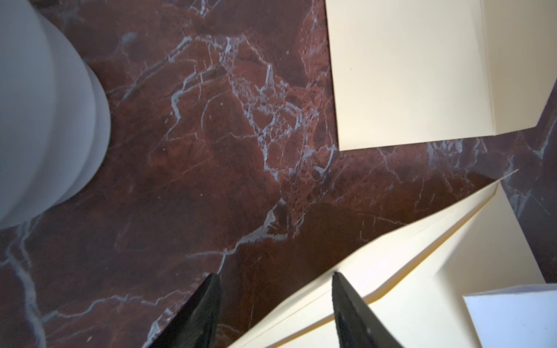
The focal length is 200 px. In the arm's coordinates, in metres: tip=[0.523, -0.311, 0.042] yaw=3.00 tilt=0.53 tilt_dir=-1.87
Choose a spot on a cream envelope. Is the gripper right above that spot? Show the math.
Cream envelope: pixel (445, 69)
Where the gripper would land: (274, 263)
Error right in the image ≈ 0.114 m
Error up in the image ≈ 0.115 m
Image right, in the arm's axes = (cos(yaw), sin(yaw)) = (cos(3.00), sin(3.00)) = (-0.990, 0.141)
Image up, in the arm's axes = (-sin(yaw), cos(yaw)) = (-0.141, -0.990)
Move = error right × image right + error up × image up = 0.114 × (-0.990, 0.141) + 0.115 × (-0.141, -0.990) = (-0.129, -0.098) m
Target = tip + move = (0.523, -0.311) + (-0.129, -0.098) = (0.394, -0.409) m
Distance to move = √((-0.129)² + (-0.098)²) = 0.162 m
Lined up (within 0.02 m)? 0.162 ≥ 0.02, so no
